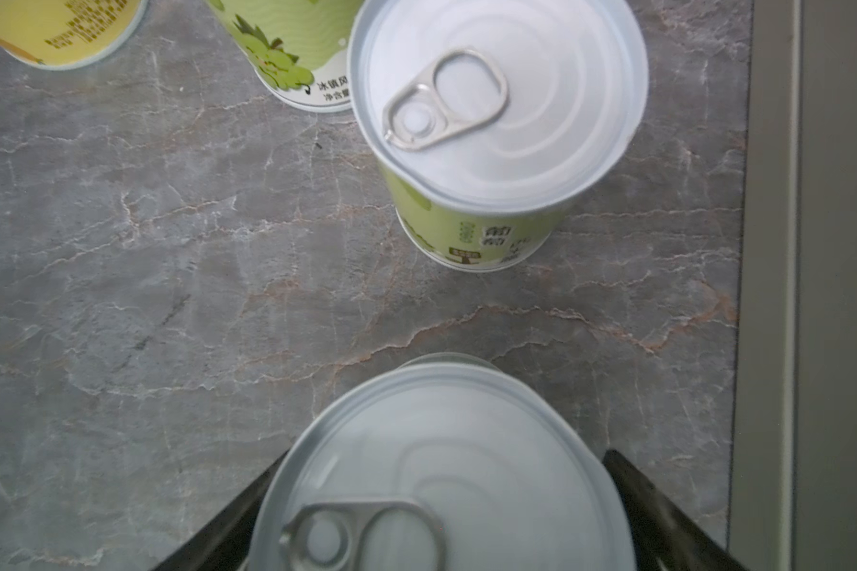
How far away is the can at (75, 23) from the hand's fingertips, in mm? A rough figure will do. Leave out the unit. 227
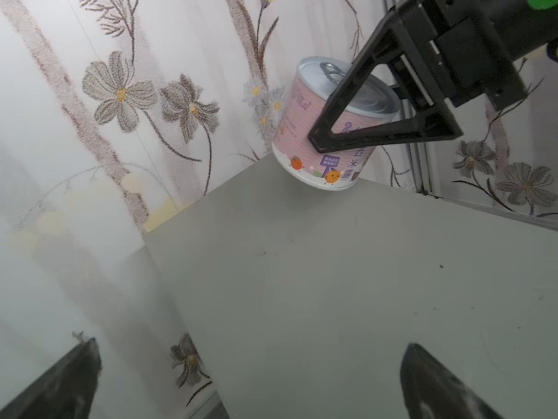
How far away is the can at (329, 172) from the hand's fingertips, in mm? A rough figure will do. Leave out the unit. 154
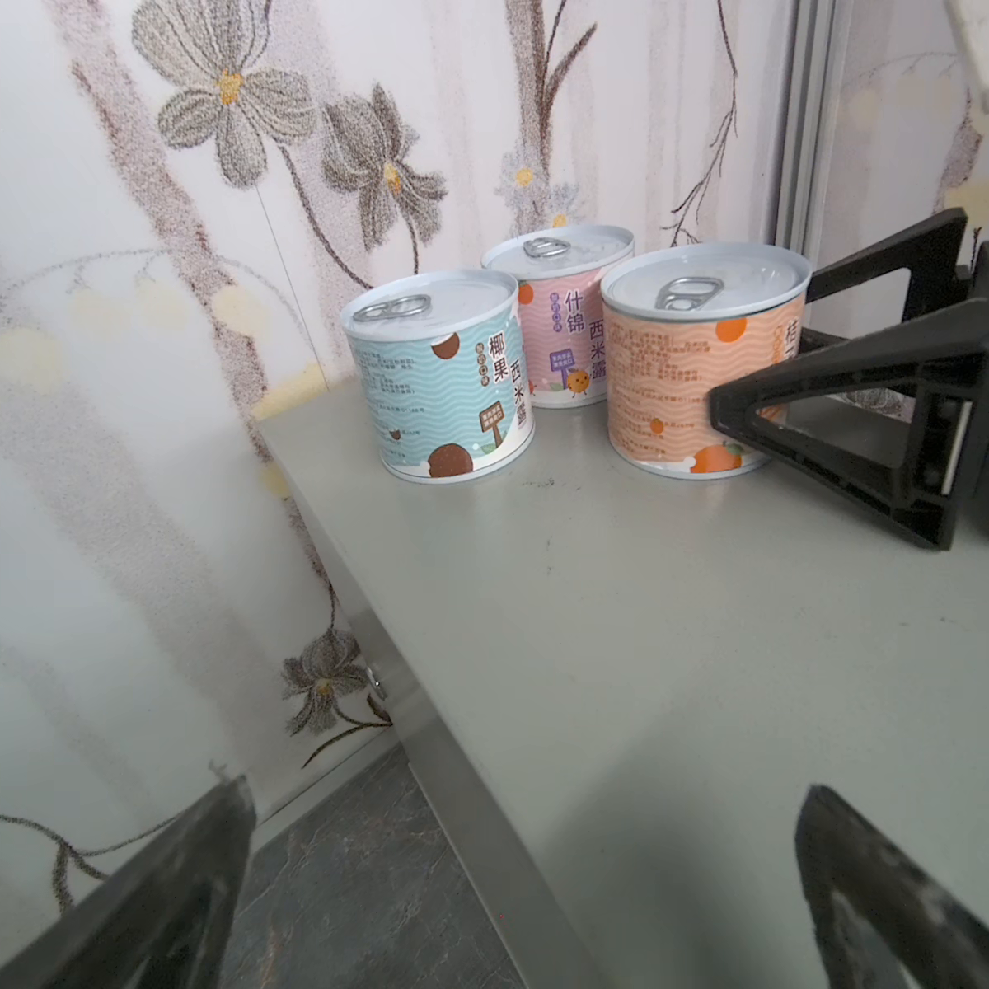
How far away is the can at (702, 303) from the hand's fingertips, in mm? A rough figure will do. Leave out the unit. 156
